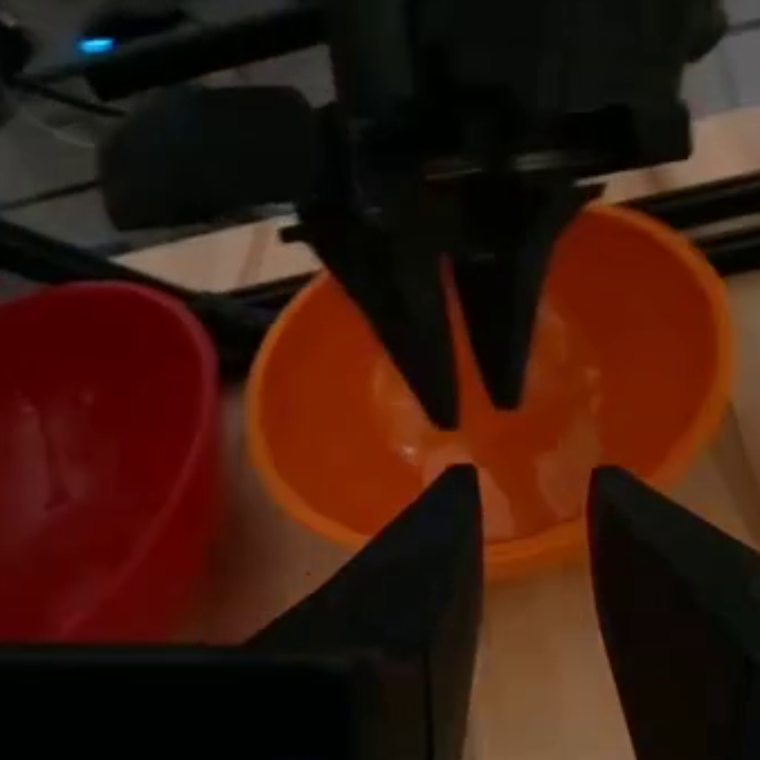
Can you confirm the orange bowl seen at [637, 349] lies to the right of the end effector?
Yes.
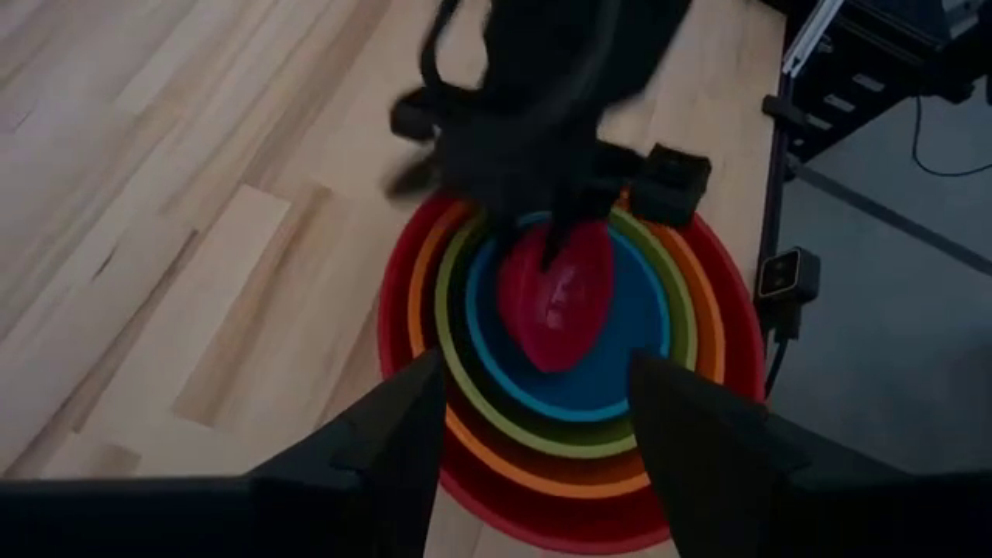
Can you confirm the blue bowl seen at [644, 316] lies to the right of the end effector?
Yes.
